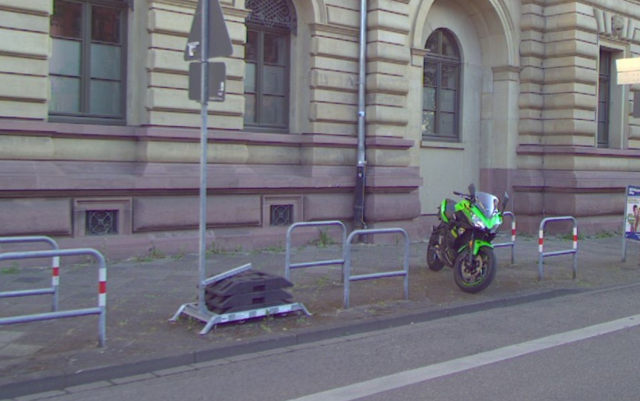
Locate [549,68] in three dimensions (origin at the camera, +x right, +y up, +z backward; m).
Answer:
(4.92, 2.71, -15.16)

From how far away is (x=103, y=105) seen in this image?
409 inches

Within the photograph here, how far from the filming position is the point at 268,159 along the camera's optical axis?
11908 millimetres

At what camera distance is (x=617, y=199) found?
15.5 meters

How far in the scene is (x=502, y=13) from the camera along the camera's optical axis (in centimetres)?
1472

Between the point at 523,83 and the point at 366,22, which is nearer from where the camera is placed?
the point at 366,22

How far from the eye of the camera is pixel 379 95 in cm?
1252

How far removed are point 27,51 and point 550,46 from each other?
10.6 m

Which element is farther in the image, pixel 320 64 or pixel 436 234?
pixel 320 64

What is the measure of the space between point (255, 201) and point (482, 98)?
6.49 m

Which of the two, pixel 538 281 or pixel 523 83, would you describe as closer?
pixel 538 281

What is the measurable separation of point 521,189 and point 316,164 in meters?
5.32

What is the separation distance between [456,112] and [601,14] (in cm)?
375

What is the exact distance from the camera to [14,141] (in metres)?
9.01

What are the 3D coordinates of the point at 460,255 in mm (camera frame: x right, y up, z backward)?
(1695, -633, -8685)

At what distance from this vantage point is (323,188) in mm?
12150

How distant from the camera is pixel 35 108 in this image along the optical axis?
9195 mm

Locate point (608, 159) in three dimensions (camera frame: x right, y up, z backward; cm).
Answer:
(629, 86, -1548)

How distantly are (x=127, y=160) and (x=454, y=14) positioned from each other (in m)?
7.67

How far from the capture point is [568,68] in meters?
14.8

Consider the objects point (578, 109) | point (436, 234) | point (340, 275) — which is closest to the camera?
point (340, 275)

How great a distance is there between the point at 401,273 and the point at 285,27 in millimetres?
5042

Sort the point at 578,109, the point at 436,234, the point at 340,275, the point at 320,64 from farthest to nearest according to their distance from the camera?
1. the point at 578,109
2. the point at 320,64
3. the point at 436,234
4. the point at 340,275
